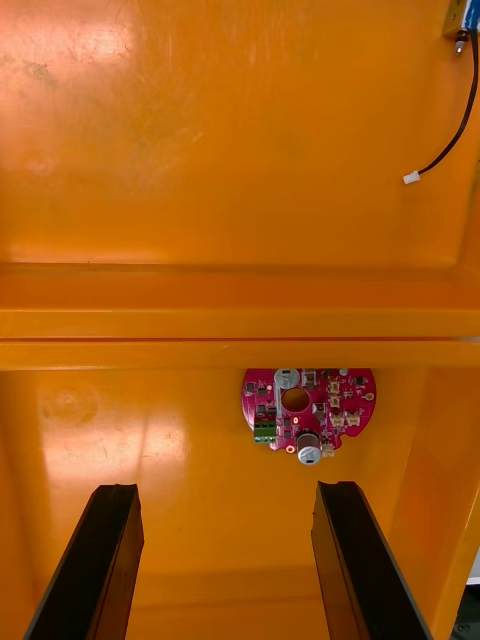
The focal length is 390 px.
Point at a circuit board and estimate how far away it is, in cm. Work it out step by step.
Position in the image: (277, 410)
Opposite edges: (244, 412), (372, 412)
Size in the image = 372 - 244 = 128 px
Real size: about 8.9 cm
Distance from the camera = focal length * real size / size in the image = 390 * 8.9 / 128 = 27.1 cm
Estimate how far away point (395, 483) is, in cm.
31.3
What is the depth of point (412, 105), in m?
0.219
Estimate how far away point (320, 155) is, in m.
0.225
